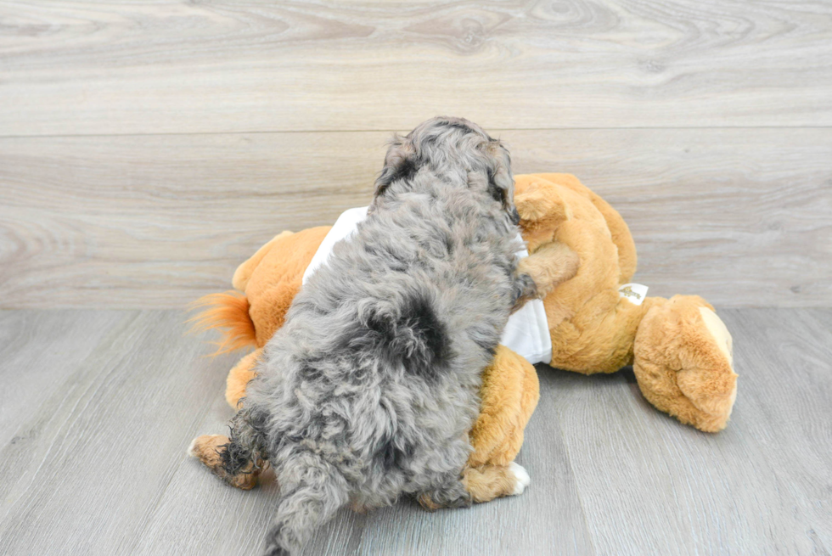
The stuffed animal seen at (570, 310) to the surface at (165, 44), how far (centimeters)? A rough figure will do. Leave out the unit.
44
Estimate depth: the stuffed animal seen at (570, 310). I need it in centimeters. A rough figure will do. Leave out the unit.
60
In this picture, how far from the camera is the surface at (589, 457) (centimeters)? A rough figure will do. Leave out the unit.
56
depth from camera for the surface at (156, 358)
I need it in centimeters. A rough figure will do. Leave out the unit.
70
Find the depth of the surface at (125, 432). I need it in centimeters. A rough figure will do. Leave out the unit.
60
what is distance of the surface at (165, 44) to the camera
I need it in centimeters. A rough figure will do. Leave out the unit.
68
